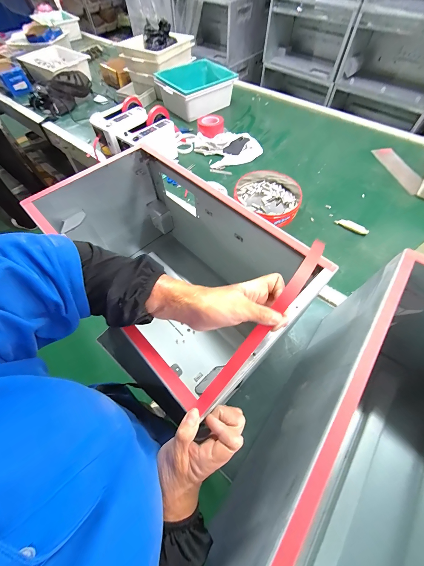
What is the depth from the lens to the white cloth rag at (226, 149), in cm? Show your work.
Edge pixels: (194, 151), (262, 149)
True size across the line of sight ≈ 32.6 cm
Apparent size = √((262 - 194)² + (151 - 149)²) = 68 px
Focal length ≈ 230 px
Distance = focal length × true size / apparent size = 230 × 32.6 / 68 = 110.3 cm
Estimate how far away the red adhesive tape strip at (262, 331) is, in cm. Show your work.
Edge pixels: (324, 244), (199, 413)
True size across the line of sight ≈ 25.4 cm
Apparent size = √((324 - 199)² + (413 - 244)²) = 210 px
Distance = focal length × true size / apparent size = 230 × 25.4 / 210 = 27.8 cm
